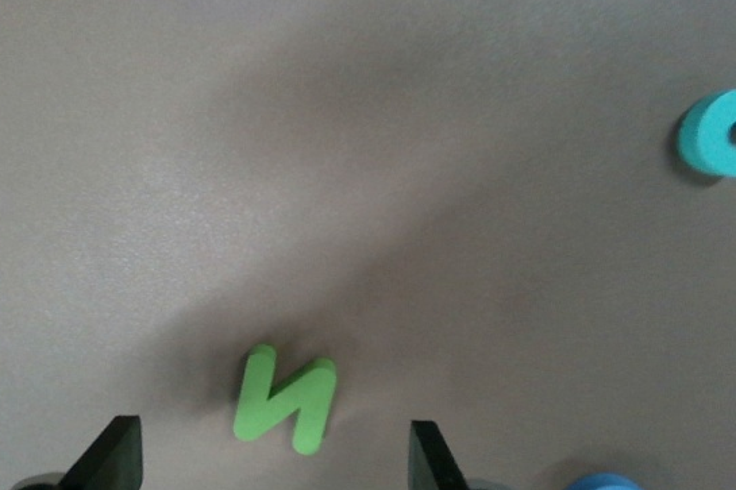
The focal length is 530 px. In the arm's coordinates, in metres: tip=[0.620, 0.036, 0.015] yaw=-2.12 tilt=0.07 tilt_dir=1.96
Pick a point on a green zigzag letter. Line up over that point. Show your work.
Green zigzag letter: pixel (305, 392)
Going straight down, the gripper lands at: (280, 425)
Gap right in the picture ≈ 0.009 m
Gap up in the picture ≈ 0.015 m
Picture right, in the arm's axes = (cos(yaw), sin(yaw)) = (cos(-2.12), sin(-2.12)) = (-0.522, -0.853)
Picture up, in the arm's axes = (-sin(yaw), cos(yaw)) = (0.853, -0.522)
Move = gap right × picture right + gap up × picture up = 0.009 × (-0.522, -0.853) + 0.015 × (0.853, -0.522) = (0.008, -0.016) m
New position = tip + move = (0.620, 0.036) + (0.008, -0.016) = (0.628, 0.020) m
Length of the move = √(0.008² + (-0.016)²) = 0.018 m
Lined up to begin with (within 0.02 m)? 0.018 < 0.02, so yes
